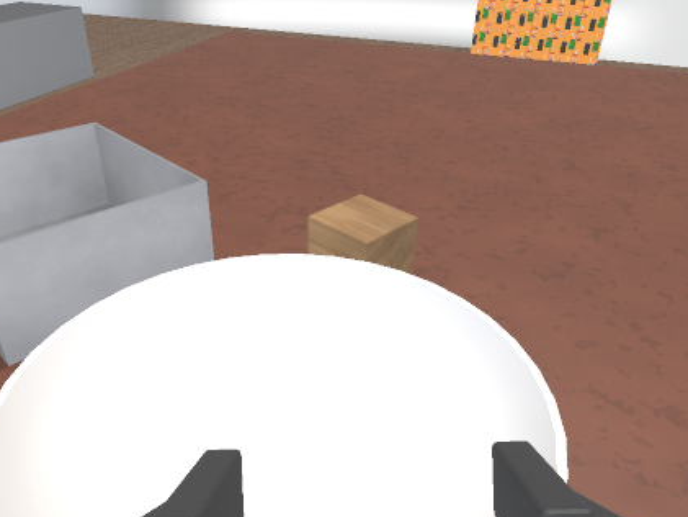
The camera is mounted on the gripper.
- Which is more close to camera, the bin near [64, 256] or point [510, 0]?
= bin near [64, 256]
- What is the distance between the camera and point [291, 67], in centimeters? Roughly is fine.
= 76
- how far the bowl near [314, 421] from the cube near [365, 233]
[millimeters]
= 101
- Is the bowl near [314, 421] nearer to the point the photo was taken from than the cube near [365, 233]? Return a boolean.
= True
